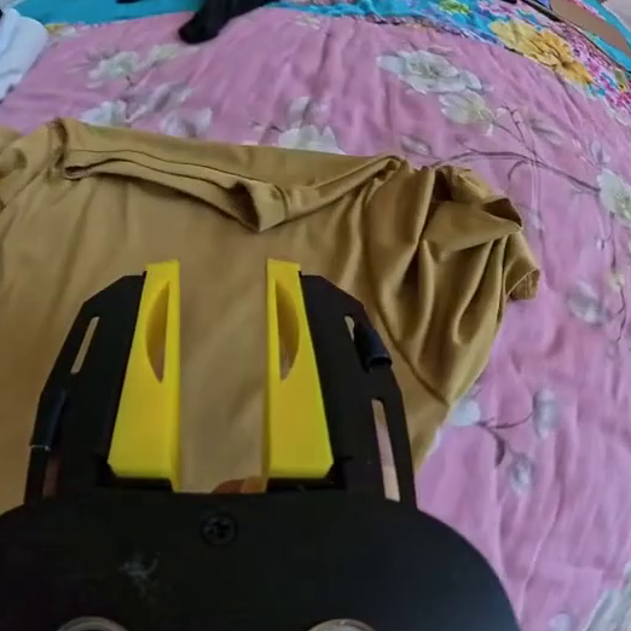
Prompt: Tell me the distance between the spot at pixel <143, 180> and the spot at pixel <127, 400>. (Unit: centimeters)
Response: 28.6 cm

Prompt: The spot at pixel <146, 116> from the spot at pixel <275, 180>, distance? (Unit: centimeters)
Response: 19.8 cm

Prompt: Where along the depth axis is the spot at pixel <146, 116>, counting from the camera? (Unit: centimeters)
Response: 31.4 cm

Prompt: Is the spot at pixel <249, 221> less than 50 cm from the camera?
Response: yep

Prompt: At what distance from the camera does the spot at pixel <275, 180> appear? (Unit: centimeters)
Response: 27.8 cm

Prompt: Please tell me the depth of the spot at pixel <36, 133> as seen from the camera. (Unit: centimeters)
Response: 25.6 cm

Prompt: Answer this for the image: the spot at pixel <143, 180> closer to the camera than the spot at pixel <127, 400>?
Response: nope

